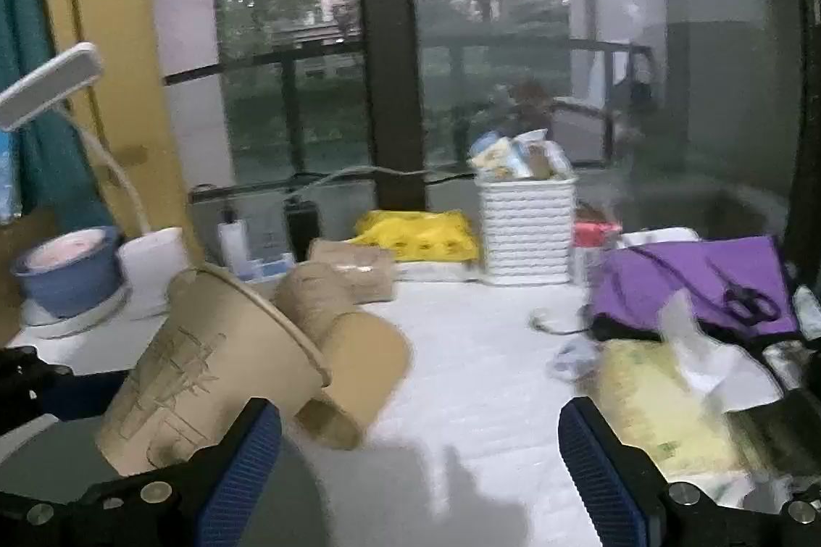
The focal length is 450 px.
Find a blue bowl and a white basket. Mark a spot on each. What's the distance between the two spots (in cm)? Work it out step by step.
Blue bowl: at (69, 274), depth ≈ 40.8 cm
White basket: at (527, 218), depth ≈ 44.1 cm
Offset across the image ≈ 52.4 cm
Depth offset = 44.1 − 40.8 = 3.3 cm
Distance = √(offset across the image² + depth offset²) = √(52.4² + 3.3²) = 52.5 cm
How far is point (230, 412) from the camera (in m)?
0.139
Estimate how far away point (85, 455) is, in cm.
26.1
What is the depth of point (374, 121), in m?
0.545
